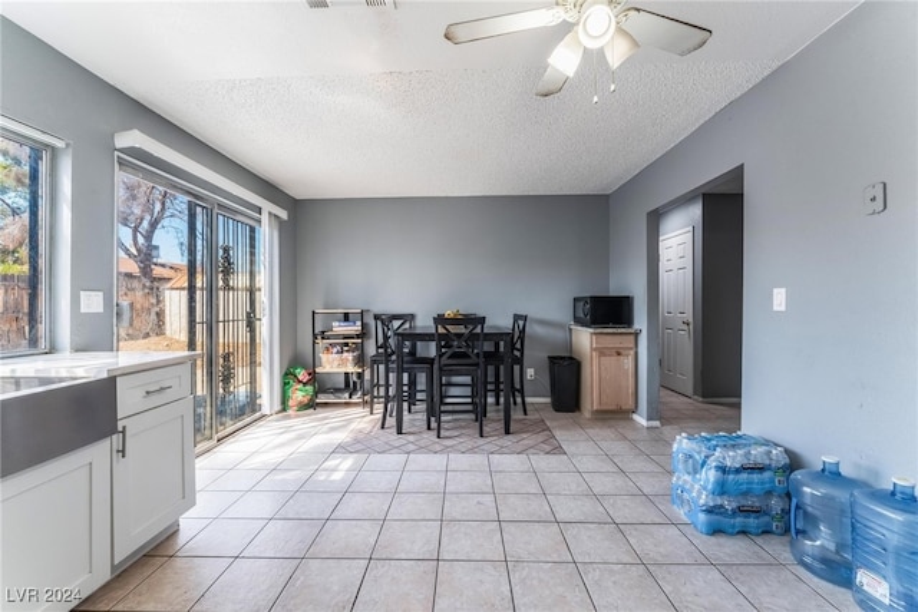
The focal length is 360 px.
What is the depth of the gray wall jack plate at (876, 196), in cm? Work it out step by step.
Edges: (875, 182), (875, 214)
Real span ≈ 12.8 cm
Span in pixels = 214 − 182 = 32 px
Depth = focal length × real span ÷ span in pixels = 360 × 12.8 ÷ 32 = 144.0 cm
